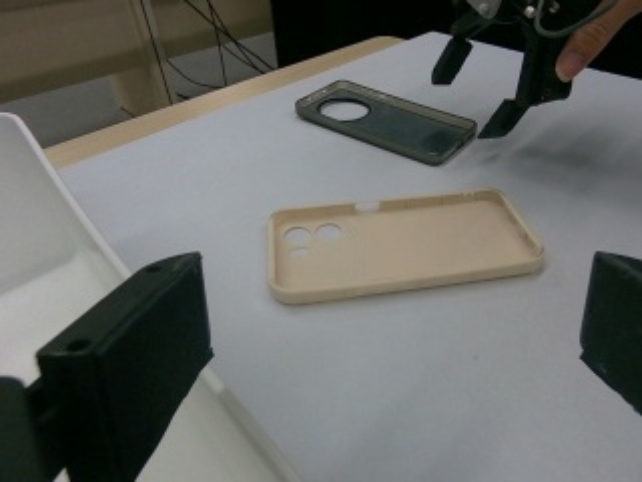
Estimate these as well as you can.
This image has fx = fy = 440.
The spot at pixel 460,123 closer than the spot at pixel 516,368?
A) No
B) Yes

A

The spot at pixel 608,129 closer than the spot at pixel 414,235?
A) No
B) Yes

A

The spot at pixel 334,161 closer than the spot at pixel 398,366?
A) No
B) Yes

A

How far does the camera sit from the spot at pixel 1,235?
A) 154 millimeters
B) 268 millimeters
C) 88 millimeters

B

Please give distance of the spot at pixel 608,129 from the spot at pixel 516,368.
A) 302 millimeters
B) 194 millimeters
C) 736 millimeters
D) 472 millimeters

A

